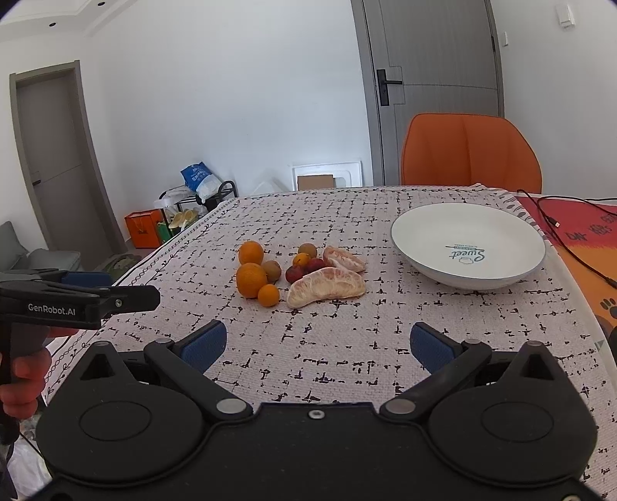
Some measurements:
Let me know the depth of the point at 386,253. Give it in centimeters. 37.6
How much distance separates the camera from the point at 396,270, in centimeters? 33.9
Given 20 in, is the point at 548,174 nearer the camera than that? No.
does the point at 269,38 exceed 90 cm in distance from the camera Yes.
